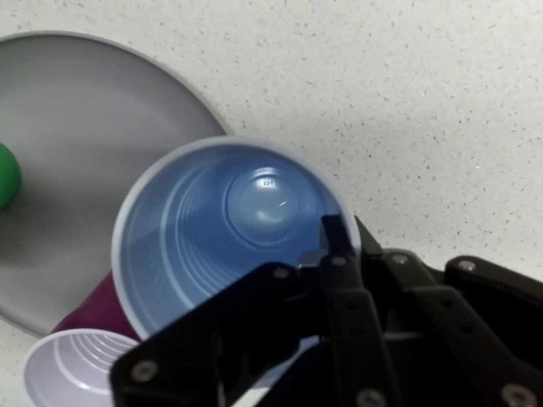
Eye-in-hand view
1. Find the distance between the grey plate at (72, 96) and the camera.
It's roughly 29.6 cm from the lens.
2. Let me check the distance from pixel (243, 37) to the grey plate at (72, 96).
Looks like 13.1 cm.
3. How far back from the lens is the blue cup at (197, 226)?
The depth is 21.0 cm.
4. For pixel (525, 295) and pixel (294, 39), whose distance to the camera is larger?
The farther one is pixel (294, 39).
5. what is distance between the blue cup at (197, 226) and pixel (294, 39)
About 15.1 cm apart.
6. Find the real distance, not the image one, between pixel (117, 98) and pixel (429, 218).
Around 25.3 cm.
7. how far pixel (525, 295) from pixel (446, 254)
~24.2 cm
